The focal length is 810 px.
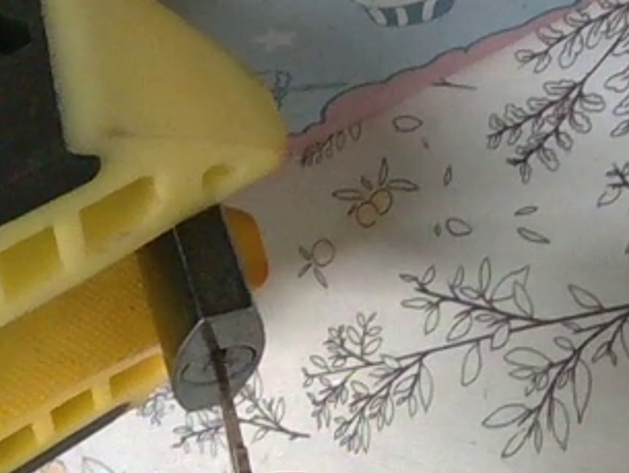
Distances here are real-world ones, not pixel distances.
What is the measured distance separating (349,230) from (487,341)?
0.04 m

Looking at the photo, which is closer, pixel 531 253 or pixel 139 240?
pixel 139 240

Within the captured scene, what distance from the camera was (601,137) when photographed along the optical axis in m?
0.13

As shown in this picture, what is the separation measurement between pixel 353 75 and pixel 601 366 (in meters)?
0.06

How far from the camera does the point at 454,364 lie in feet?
0.46

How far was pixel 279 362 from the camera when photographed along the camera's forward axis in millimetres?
167

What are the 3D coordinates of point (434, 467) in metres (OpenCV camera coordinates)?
(0.020, 0.039, 0.140)

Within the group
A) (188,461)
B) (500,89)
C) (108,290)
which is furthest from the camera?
(188,461)

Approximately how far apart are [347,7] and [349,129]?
1.71 inches

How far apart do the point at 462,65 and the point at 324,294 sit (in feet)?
0.17

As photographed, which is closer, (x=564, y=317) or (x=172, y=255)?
(x=172, y=255)

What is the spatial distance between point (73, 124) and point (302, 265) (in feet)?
0.29

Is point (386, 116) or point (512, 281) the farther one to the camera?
point (386, 116)

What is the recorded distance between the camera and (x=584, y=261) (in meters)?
0.13

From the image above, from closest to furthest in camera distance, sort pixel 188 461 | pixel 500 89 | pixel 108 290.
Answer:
pixel 108 290 < pixel 500 89 < pixel 188 461

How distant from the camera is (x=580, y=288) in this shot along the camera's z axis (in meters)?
0.13

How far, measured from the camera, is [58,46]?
87 mm

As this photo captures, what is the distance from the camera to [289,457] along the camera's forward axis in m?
0.16

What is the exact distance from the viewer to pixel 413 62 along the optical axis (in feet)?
0.47

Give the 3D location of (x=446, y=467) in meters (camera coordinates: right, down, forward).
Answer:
(0.022, 0.039, 0.139)

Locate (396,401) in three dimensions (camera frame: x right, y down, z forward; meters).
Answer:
(0.015, 0.030, 0.147)

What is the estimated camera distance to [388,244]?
6.06 inches

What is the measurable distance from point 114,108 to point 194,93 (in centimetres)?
1.6
